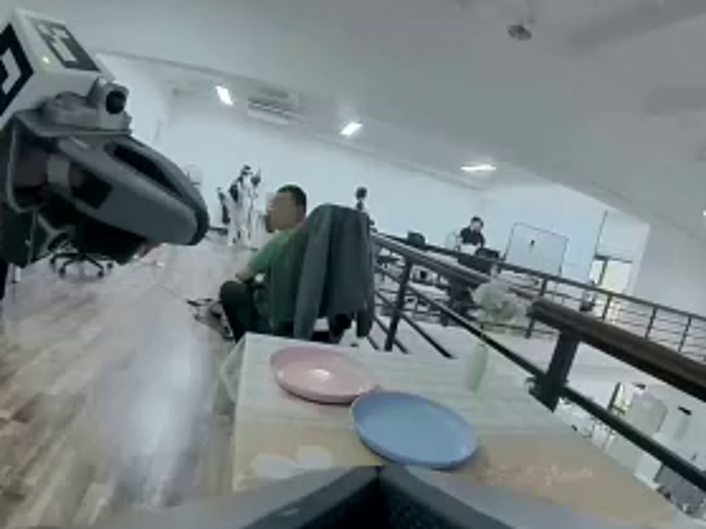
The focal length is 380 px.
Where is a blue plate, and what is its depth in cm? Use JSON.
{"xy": [413, 431], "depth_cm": 72.1}
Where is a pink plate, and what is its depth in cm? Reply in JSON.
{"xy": [322, 378], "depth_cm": 87.3}
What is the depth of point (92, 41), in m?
2.79
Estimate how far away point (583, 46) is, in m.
3.26
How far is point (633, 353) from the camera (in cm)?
85.6
